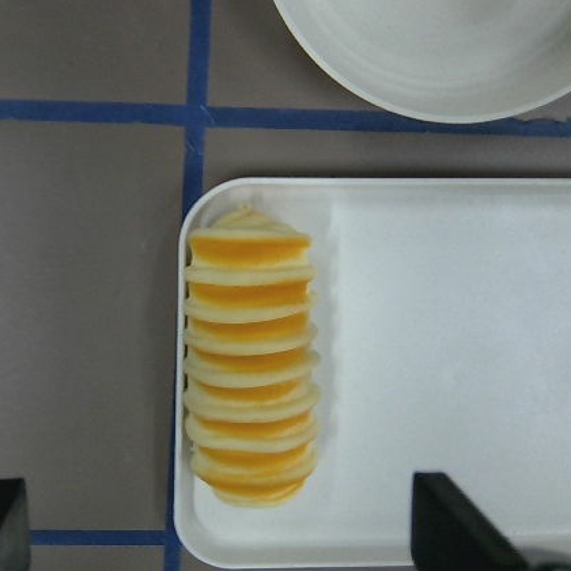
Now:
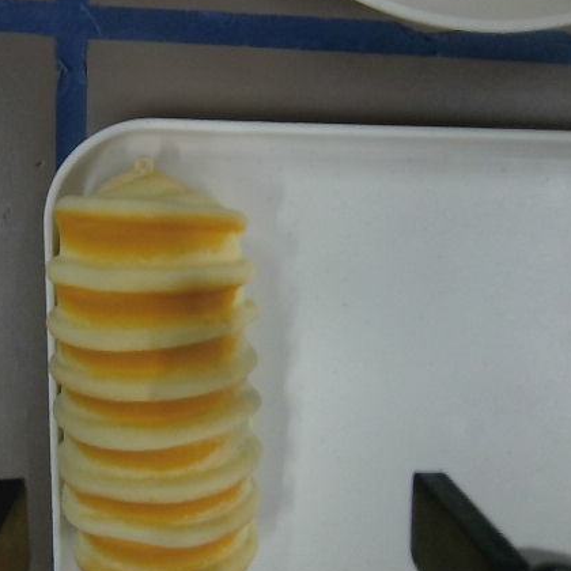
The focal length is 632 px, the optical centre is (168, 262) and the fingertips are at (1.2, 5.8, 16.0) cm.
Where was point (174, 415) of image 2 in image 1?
[269, 364]
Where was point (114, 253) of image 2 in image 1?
[234, 262]
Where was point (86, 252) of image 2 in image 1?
[216, 262]
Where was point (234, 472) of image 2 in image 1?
[305, 403]
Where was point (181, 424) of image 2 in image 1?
[274, 370]
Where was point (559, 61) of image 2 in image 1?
[502, 133]
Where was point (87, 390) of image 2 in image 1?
[215, 350]
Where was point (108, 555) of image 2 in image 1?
[222, 462]
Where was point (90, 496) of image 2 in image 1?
[213, 421]
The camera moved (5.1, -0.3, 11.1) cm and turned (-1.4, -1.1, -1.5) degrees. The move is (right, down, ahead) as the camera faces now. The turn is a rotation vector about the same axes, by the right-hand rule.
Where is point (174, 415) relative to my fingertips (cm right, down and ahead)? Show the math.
Match in image 1: (269, 364)
Lens distortion: small
With the camera's turn undone = (269, 364) rotated by (1.4, 1.1, 1.5) degrees = (279, 351)
Shift in x = 279 - 174 = 105 px
Pixels from centre = 279 - 168 = 111 px
Depth = (focal length * move right - pixels from centre * move ahead) / shift = (632 * 5.1 - 111 * 11.1) / 105 = (3223.2 - 1232.1) / 105 = 1991.1 / 105 = 19.0 cm
Right of the camera = (x - centre x) * depth / focal length = (174 - 168) * 19.0 / 632 = 0.2 cm
Down from the camera = (y - centre y) * depth / focal length = (415 - 262) * 19.0 / 632 = 4.6 cm
From the fingertips = (right, down, depth) - fingertips = (0.2, 4.6, 19.0) - (1.2, 5.8, 16.0) = (-1.0, -1.2, 3.0) cm
Between the fingers? no
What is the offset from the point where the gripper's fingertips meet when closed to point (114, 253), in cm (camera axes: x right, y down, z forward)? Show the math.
Match in image 1: (234, 262)
Lens distortion: small
With the camera's turn undone = (234, 262) rotated by (1.4, 1.1, 1.5) degrees = (246, 248)
Shift in x = 246 - 114 = 132 px
Pixels from centre = 246 - 168 = 78 px
Depth = (focal length * move right - pixels from centre * move ahead) / shift = (632 * 5.1 - 78 * 11.1) / 132 = (3223.2 - 865.8) / 132 = 2357.4 / 132 = 17.9 cm
Right of the camera = (x - centre x) * depth / focal length = (114 - 168) * 17.9 / 632 = -1.5 cm
Down from the camera = (y - centre y) * depth / focal length = (253 - 262) * 17.9 / 632 = -0.3 cm
From the fingertips = (right, down, depth) - fingertips = (-1.5, -0.3, 17.9) - (1.2, 5.8, 16.0) = (-2.7, -6.1, 1.9) cm
Between the fingers? no
